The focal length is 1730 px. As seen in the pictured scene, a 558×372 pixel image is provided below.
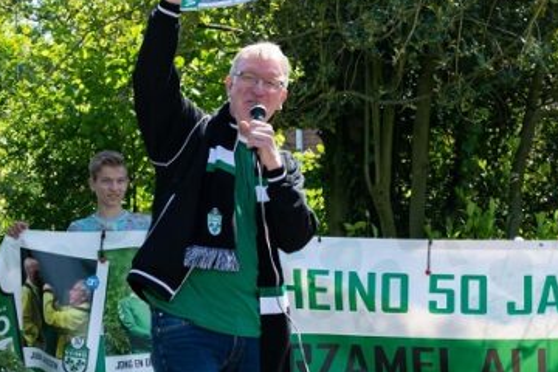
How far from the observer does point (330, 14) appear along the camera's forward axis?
10.7m

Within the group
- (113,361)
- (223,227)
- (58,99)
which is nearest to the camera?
(223,227)

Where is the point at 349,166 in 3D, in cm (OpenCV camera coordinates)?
(47, -13, 1170)

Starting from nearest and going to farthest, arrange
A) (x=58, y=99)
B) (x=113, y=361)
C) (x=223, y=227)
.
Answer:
(x=223, y=227), (x=113, y=361), (x=58, y=99)

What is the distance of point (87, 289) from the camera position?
32.3 ft

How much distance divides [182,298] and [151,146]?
0.57 meters

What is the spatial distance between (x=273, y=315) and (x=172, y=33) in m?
1.08

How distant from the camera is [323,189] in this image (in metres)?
11.8

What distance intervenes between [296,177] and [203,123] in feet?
1.33

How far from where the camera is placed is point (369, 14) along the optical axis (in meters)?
10.2

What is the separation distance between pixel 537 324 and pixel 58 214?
3303 mm

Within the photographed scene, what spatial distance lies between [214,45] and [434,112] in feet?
5.04

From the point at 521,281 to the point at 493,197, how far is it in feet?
6.48

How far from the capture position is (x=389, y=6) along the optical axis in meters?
10.3

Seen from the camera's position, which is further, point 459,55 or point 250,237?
point 459,55

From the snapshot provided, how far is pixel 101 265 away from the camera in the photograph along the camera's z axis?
9881 mm

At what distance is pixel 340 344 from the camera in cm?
982

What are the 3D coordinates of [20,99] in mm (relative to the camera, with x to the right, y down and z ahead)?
(-1741, -581, 11644)

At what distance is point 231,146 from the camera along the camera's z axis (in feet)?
20.4

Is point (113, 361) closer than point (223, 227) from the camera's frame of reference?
No

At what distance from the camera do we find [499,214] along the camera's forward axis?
38.7 ft

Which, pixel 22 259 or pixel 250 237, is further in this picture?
pixel 22 259

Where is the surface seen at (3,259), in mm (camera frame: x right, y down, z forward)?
(-1570, 420, 9834)
